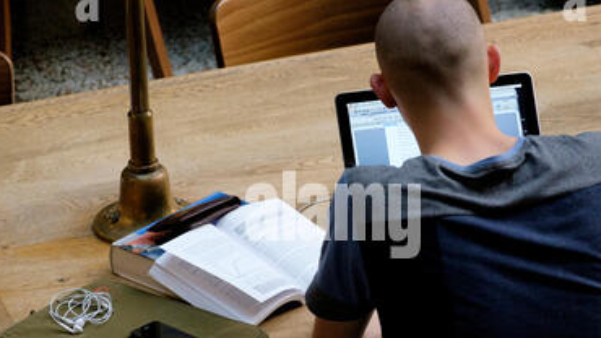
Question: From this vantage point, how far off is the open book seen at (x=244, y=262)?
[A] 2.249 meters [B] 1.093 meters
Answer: A

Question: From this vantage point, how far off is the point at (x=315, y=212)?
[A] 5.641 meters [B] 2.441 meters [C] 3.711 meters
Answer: B

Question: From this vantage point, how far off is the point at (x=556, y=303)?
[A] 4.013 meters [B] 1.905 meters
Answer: B

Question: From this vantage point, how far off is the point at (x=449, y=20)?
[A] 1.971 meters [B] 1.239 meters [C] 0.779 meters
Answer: A

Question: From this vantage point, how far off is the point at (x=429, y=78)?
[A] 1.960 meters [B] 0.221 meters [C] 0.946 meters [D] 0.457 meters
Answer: A

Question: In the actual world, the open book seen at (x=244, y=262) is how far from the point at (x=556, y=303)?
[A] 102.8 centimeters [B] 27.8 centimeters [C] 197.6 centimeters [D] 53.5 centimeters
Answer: D

